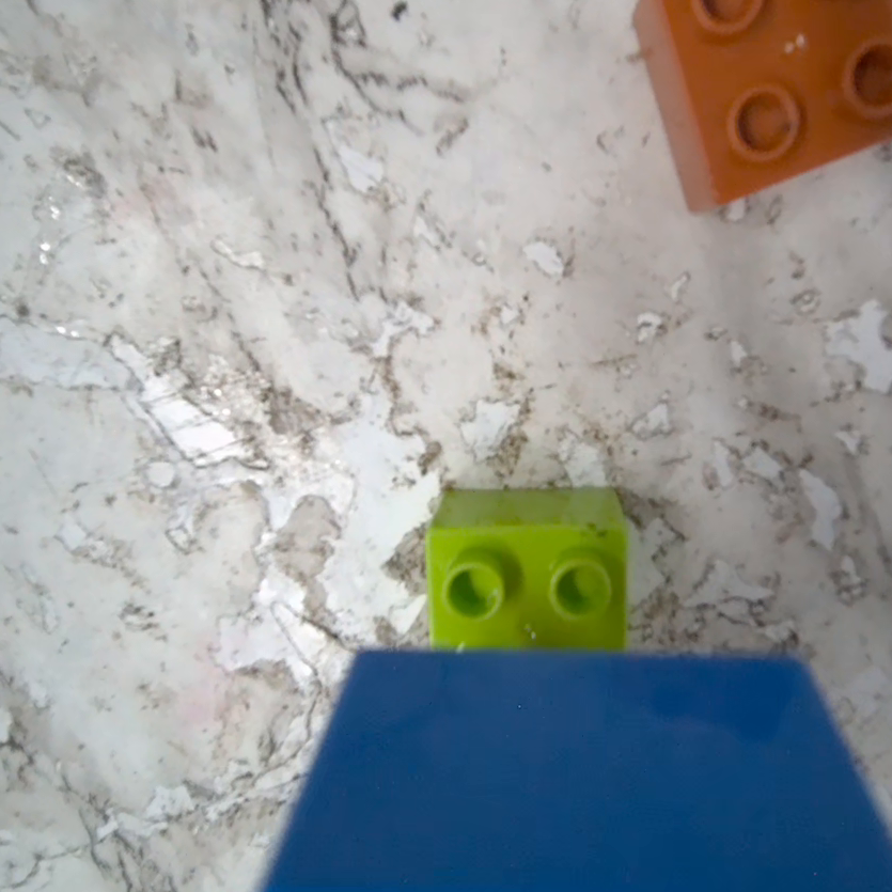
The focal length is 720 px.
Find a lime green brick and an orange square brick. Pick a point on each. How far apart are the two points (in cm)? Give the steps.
Lime green brick: at (526, 550), depth ≈ 11.1 cm
Orange square brick: at (775, 43), depth ≈ 10.0 cm
Gap across the image ≈ 7.6 cm
Depth gap = 11.1 - 10.0 = 1.1 cm
Distance = √(gap across the image² + depth gap²) = √(7.6² + 1.1²) = 7.7 cm
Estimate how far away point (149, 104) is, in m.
0.119
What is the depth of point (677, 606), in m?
0.135
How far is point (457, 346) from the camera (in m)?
0.126
